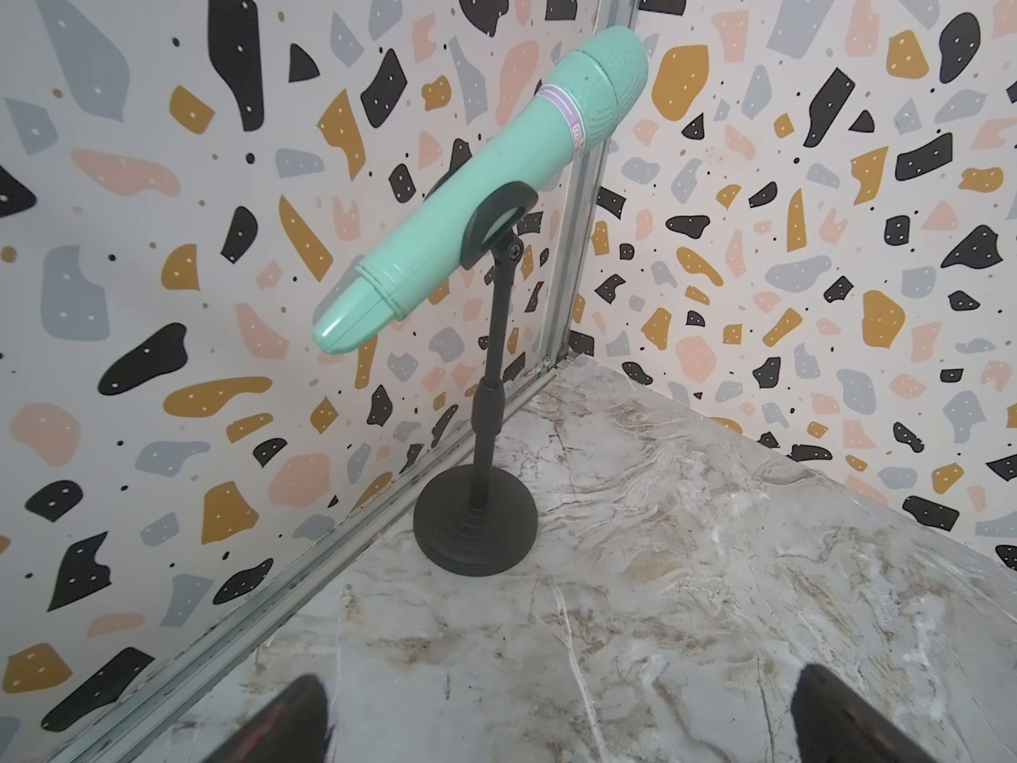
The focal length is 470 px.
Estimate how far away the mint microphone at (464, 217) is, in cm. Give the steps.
Actual span ~ 22.6 cm
Edges: (330, 353), (639, 42)
Apparent span = sqrt((639 - 330)**2 + (353 - 42)**2) = 438 px
Depth = focal length * actual span / apparent span = 470 * 22.6 / 438 = 24.3 cm
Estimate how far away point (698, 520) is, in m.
0.492
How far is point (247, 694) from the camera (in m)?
0.315
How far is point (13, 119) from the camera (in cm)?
19.0
